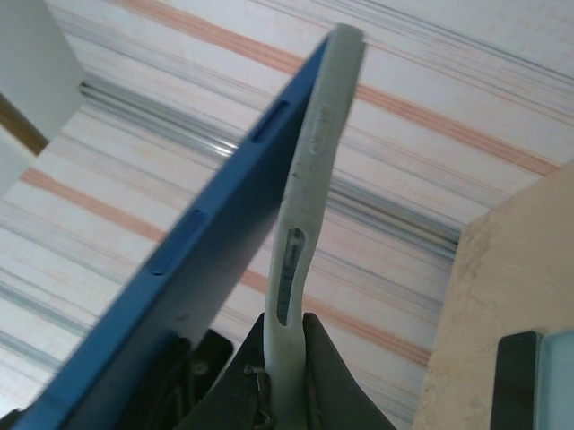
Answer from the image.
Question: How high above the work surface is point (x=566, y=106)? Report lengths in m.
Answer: about 0.067 metres

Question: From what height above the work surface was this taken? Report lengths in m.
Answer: about 0.287 metres

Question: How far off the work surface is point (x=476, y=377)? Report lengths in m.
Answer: about 0.000 metres

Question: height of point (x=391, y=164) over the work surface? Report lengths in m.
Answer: about 0.201 metres

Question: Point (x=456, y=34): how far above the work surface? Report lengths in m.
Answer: about 0.225 metres

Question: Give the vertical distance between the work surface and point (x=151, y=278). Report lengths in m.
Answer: about 0.318 metres

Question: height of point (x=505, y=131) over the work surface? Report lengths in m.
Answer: about 0.096 metres

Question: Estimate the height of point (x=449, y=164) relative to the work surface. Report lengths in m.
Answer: about 0.119 metres

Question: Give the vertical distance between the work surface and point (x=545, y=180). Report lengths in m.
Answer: about 0.000 metres

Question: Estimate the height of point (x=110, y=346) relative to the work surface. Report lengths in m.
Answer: about 0.318 metres

